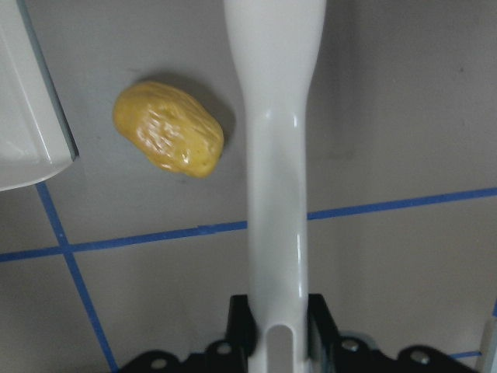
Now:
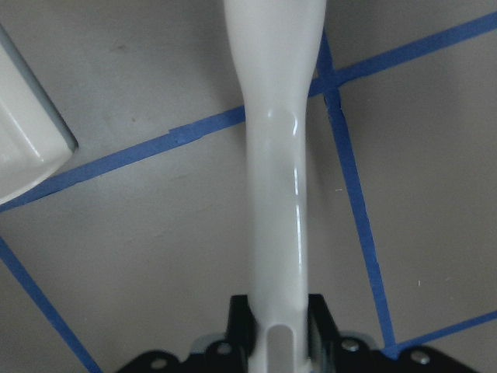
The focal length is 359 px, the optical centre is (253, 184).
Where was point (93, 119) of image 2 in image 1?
[156, 214]
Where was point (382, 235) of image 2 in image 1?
hidden
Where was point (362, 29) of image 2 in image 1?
[321, 196]
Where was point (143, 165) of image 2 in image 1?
[177, 242]
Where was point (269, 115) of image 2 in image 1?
moved
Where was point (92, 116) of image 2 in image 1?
[156, 212]
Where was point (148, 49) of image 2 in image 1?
[198, 185]
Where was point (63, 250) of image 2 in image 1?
[115, 280]
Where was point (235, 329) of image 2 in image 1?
on the gripper
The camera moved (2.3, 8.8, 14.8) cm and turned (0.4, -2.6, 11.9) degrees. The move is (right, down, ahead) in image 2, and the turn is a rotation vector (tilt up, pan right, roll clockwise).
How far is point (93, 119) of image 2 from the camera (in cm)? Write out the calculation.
Match in image 1: (156, 214)
Lens distortion: small
Without the rotation = (156, 214) rotated by (-0.4, 2.6, -11.9) degrees = (182, 234)
Parallax in y = 234 - 119 = 115 px
Pixels from centre = 234 - 184 = 50 px
Depth = (focal length * move down - pixels from centre * move ahead) / parallax = (359 * 8.8 - 50 * 14.8) / 115 = (3159.2 - 740) / 115 = 2419.2 / 115 = 21.0 cm
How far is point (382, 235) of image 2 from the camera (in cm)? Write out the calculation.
Match in image 1: hidden, so can't triangulate
Depth by eye ~ 26.8 cm
